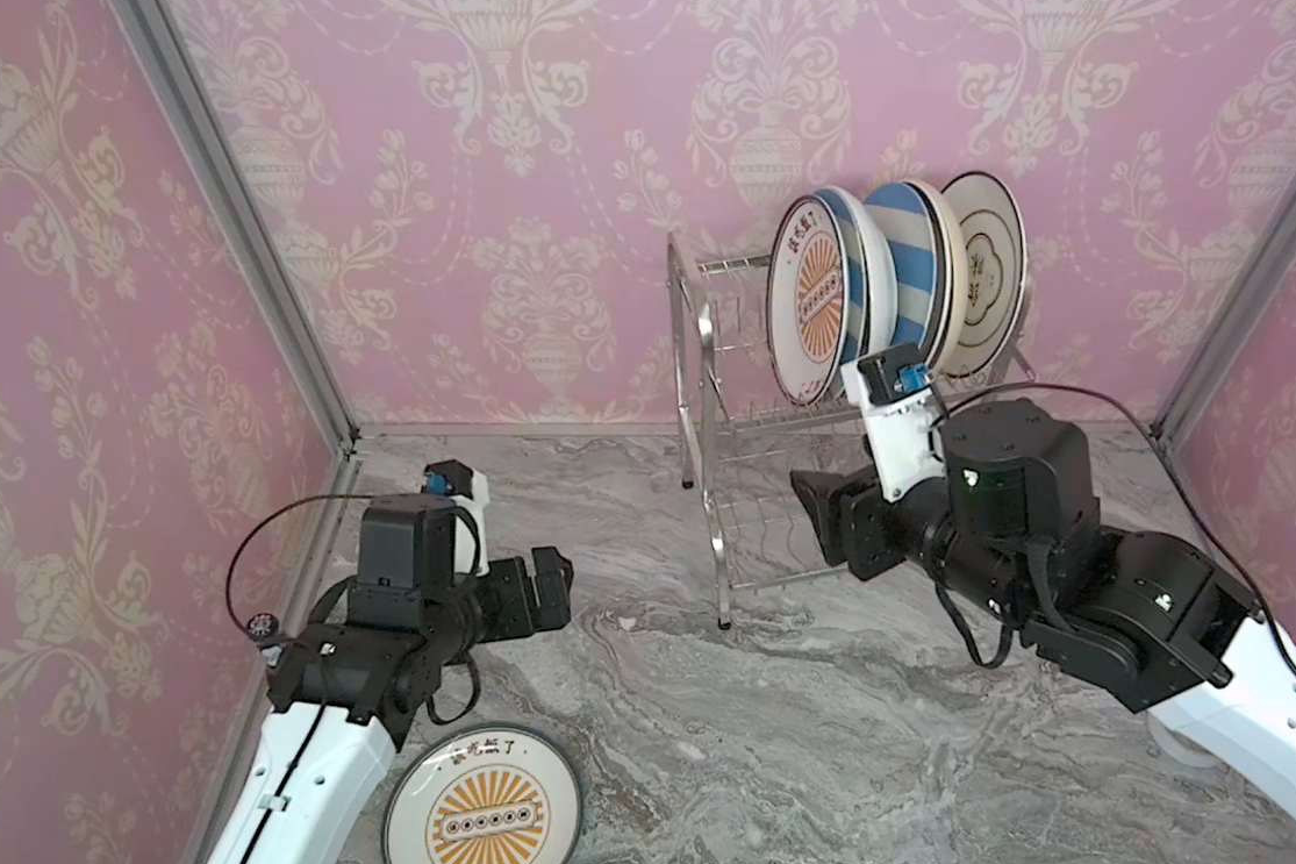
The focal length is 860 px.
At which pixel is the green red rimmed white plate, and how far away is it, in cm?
(961, 279), 77.2 cm
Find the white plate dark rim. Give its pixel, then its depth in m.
(996, 242), 0.838 m
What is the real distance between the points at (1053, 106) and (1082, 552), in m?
0.653
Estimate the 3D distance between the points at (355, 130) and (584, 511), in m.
0.513
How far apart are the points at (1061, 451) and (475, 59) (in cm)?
75.1
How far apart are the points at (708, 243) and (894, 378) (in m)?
0.589
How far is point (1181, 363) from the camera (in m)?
1.170
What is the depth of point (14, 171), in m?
0.697
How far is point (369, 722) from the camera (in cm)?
49.6
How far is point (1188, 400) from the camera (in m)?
1.195
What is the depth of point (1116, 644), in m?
0.423
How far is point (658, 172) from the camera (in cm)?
97.4
